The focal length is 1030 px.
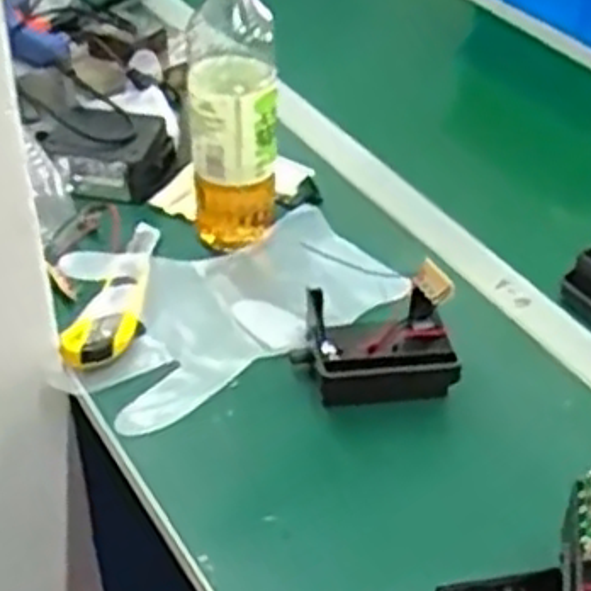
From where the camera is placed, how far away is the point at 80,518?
0.75 m

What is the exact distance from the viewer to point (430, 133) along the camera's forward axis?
148.5 cm

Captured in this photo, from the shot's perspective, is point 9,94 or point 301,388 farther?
point 301,388

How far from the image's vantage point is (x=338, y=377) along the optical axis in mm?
654

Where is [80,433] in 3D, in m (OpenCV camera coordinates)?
(-0.148, 0.096, 0.705)

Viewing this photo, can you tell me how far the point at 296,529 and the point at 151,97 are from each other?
19.59 inches

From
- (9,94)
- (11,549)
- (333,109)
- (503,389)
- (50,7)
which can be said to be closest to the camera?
(9,94)

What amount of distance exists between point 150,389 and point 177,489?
100 millimetres

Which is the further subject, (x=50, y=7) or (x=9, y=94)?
(x=50, y=7)

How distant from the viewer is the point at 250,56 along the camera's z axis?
0.73 m

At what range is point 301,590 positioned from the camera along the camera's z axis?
561 millimetres

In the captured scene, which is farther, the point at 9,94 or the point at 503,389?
the point at 503,389

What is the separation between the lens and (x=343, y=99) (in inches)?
61.32

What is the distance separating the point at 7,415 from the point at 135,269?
5.72 inches

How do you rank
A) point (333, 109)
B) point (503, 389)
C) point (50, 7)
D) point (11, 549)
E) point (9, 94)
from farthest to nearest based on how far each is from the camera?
point (333, 109) > point (50, 7) > point (11, 549) > point (503, 389) > point (9, 94)

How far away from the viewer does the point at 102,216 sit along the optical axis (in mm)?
830

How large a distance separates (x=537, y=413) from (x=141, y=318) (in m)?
0.29

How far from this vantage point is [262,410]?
0.67 meters

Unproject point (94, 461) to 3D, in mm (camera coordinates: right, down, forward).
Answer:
(-142, 117, 718)

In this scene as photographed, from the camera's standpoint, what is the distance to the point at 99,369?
0.69m

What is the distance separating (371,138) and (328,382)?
921mm

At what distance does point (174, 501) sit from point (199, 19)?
0.34 m

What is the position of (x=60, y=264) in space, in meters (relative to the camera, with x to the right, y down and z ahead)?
(-0.172, -0.022, 0.764)
